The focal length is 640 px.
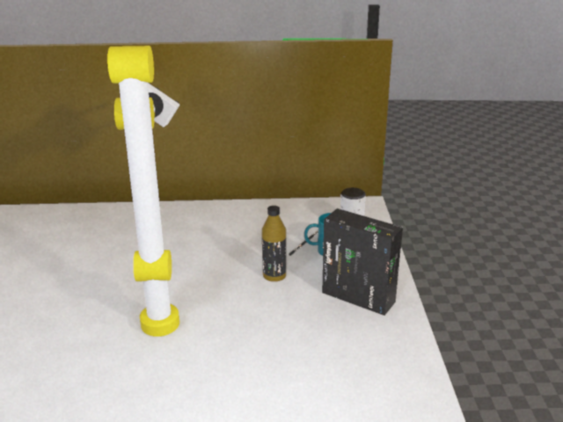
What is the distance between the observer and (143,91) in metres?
1.181

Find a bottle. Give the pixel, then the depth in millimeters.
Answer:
(274, 246), 1517 millimeters

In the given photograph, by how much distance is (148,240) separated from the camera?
1.294 meters

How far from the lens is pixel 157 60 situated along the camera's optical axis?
180.1 centimetres

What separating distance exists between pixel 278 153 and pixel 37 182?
74.9cm

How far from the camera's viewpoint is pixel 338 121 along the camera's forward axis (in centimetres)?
190.8

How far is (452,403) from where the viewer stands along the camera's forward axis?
1.214m

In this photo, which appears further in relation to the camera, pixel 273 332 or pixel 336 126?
pixel 336 126

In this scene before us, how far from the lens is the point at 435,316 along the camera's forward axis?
2432 mm

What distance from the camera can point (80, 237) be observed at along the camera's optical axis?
1756 millimetres

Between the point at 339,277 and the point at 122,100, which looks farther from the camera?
the point at 339,277

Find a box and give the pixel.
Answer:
(361, 260)

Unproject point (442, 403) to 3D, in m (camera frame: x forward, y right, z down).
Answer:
(1.216, 0.305, 0.365)

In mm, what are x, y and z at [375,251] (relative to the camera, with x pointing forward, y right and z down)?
(1385, 203, 89)

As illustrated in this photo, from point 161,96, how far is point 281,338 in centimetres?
61.5

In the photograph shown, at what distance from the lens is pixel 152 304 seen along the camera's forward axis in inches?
53.80

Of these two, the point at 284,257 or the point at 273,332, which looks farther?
the point at 284,257

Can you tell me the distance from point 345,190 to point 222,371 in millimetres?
644

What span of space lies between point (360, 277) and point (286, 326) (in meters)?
0.199
